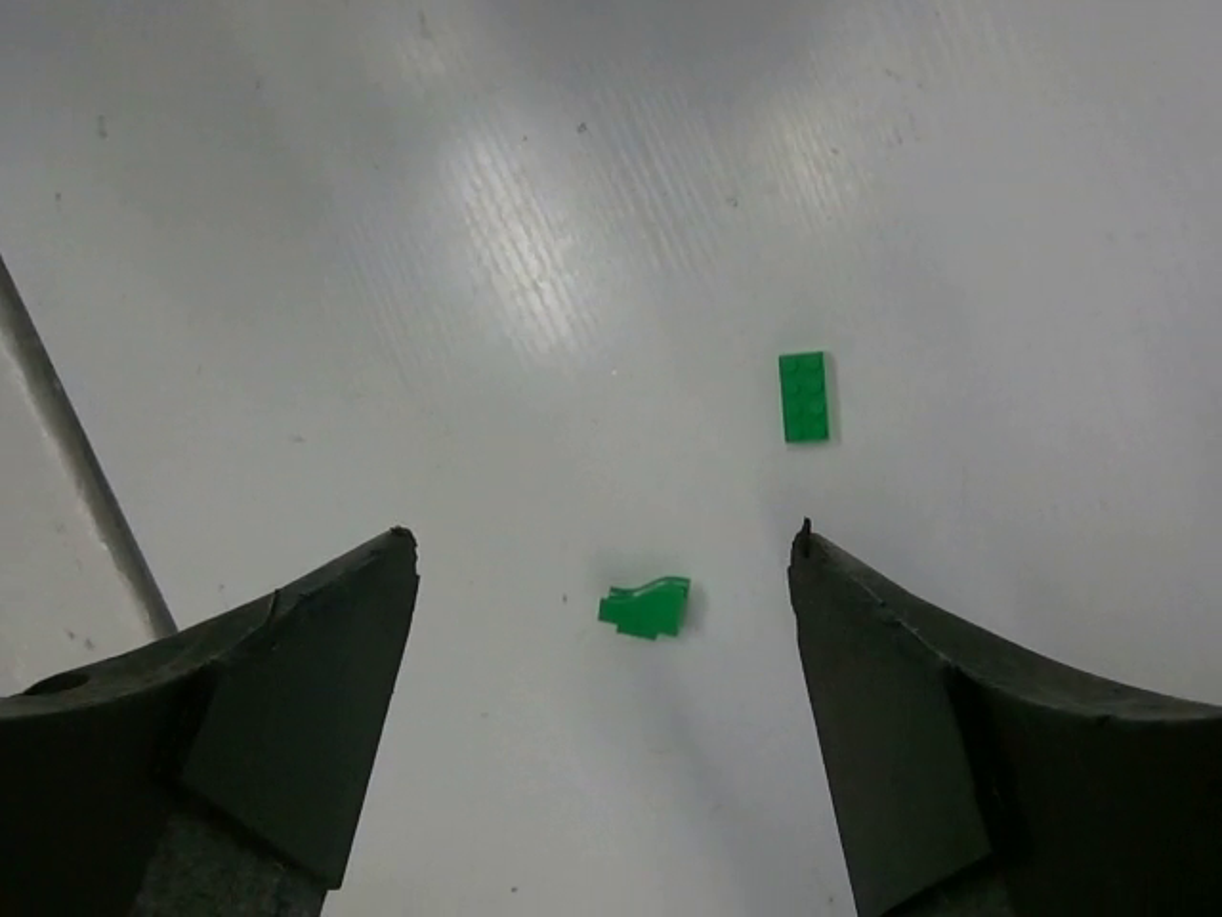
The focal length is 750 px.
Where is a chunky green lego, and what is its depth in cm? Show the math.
Position in the image: (646, 608)
Edge pixels: (598, 607), (686, 607)
Size in pixels = 686 - 598 = 88 px
Real size ~ 3.4 cm
Distance = focal length * real size / size in pixels = 750 * 3.4 / 88 = 29.0 cm
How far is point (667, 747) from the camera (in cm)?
31.0
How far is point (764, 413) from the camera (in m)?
0.28
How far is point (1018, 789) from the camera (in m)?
0.06
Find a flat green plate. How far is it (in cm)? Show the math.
Position in the image: (804, 396)
Edge pixels: (803, 352), (807, 443)
Size in pixels = sqrt((807 - 803)**2 + (443 - 352)**2) = 91 px
Real size ~ 3.3 cm
Distance = focal length * real size / size in pixels = 750 * 3.3 / 91 = 27.2 cm
